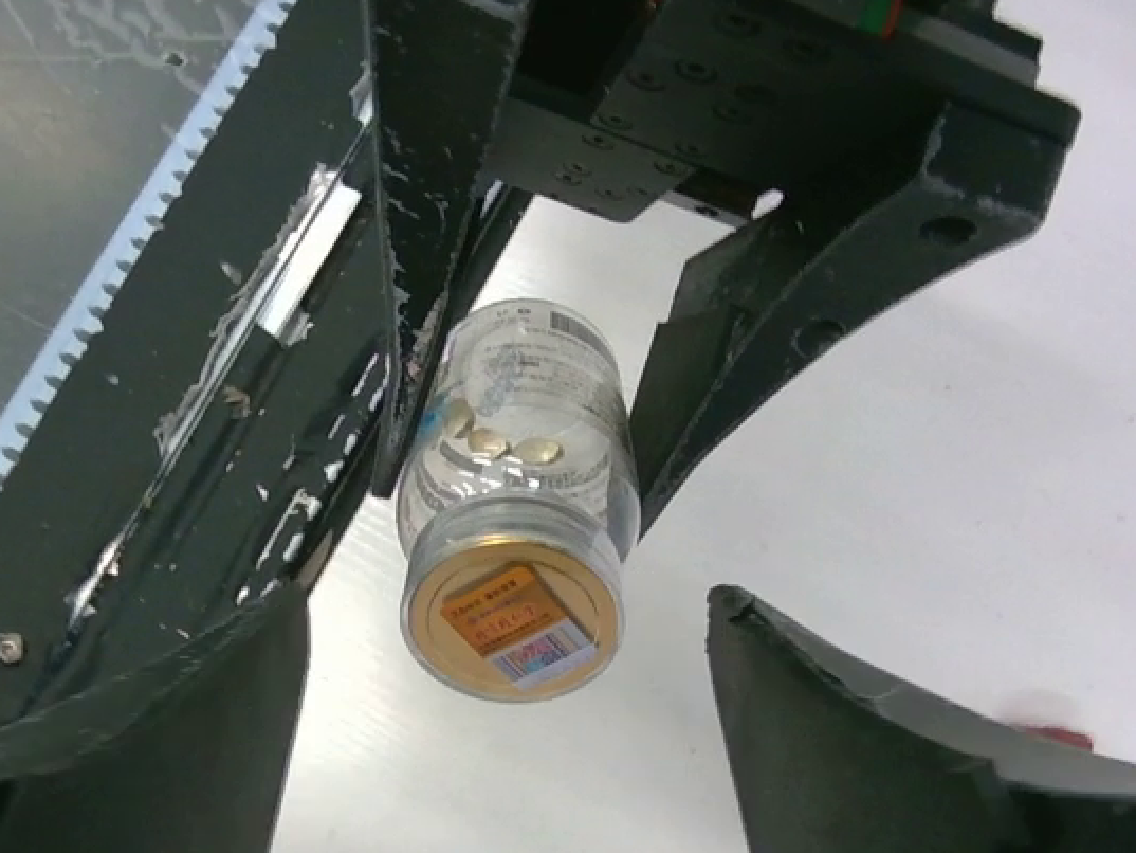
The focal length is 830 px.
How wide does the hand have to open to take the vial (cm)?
4.7

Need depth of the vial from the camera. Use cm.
14.3

